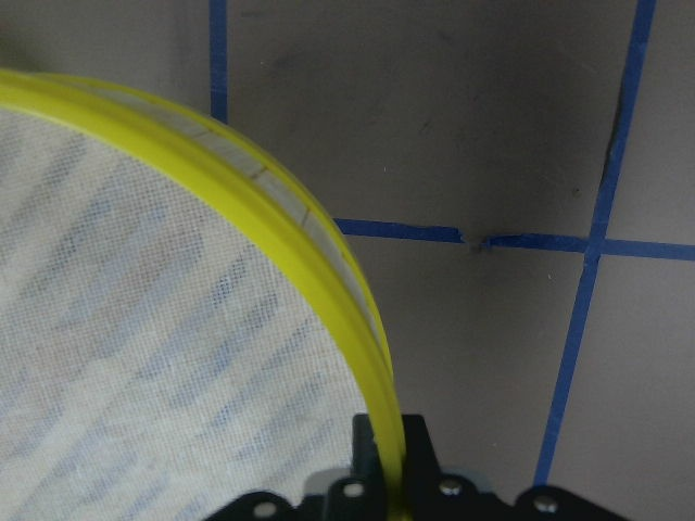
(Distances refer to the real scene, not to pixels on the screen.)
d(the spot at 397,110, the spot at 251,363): 18.1 cm
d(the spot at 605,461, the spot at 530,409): 7.3 cm
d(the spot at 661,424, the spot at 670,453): 2.6 cm
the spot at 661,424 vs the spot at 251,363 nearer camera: The spot at 251,363
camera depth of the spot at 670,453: 35.9 cm
